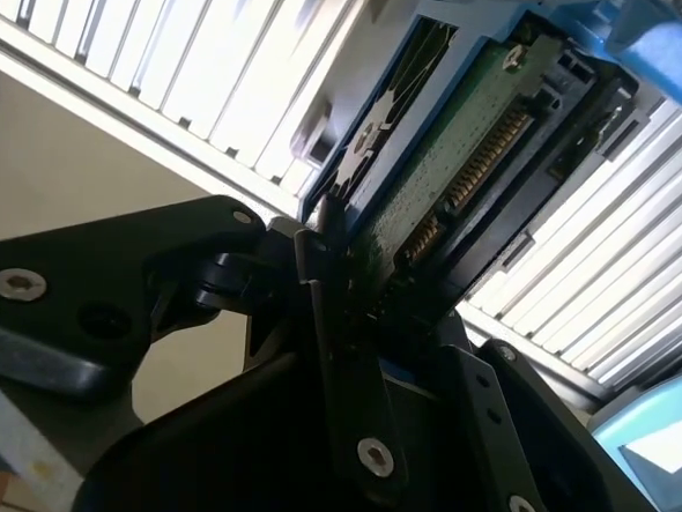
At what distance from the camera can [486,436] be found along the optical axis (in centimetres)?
8.0

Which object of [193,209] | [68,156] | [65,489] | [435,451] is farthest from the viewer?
[68,156]

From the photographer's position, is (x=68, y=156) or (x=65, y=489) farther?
(x=68, y=156)

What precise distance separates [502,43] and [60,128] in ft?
4.490

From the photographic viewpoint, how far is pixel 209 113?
350mm

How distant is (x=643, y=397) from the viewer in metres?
0.417

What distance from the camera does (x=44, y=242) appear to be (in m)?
0.076

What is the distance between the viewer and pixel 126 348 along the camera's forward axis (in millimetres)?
67

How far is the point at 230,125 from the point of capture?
35.3 cm

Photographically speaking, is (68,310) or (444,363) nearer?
(68,310)

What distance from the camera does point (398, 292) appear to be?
0.110 m

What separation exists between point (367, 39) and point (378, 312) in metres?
0.249

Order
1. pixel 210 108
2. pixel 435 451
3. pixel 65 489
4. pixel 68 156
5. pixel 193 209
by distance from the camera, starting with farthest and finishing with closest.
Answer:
pixel 68 156, pixel 210 108, pixel 193 209, pixel 435 451, pixel 65 489

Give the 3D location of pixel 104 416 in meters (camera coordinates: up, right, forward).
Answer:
(-0.023, -0.034, 0.065)

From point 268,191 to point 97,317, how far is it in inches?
12.38

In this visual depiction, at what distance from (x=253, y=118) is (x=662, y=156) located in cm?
30.9

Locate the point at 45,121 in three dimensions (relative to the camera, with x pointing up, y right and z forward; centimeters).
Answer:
(35.2, -77.4, 119.2)

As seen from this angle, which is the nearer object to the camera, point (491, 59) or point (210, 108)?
point (491, 59)

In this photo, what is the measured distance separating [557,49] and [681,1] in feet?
0.963

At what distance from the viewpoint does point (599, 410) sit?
45.2 cm

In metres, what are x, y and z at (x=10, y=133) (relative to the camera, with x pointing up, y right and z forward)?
(0.328, -0.884, 1.217)

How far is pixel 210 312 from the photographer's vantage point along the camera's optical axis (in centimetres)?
10.7

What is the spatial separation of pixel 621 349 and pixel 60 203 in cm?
143.5
